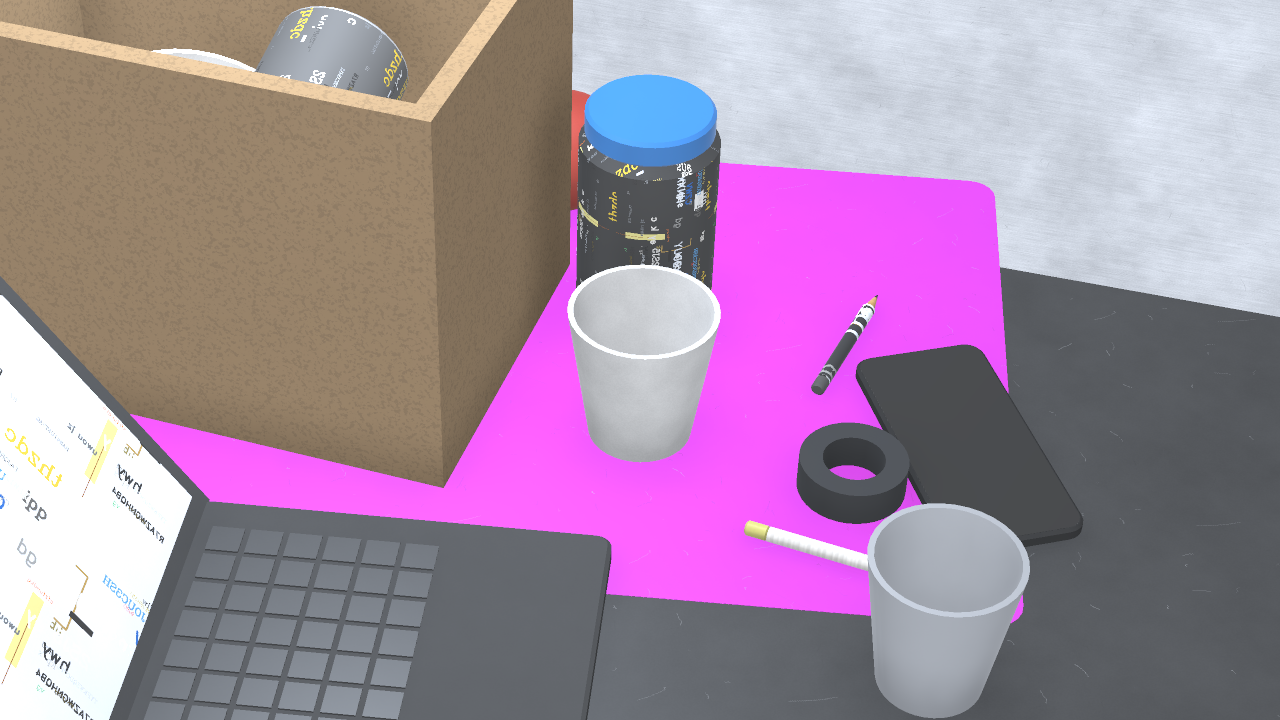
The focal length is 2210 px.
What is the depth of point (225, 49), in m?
1.231
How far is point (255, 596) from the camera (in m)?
1.036
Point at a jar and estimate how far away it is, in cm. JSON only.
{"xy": [648, 178], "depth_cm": 113.3}
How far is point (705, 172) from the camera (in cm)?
114.7
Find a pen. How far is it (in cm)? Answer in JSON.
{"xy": [844, 347], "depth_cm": 120.3}
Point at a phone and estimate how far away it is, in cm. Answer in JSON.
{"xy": [968, 440], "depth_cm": 114.5}
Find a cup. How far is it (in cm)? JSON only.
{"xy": [948, 578], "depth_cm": 102.3}
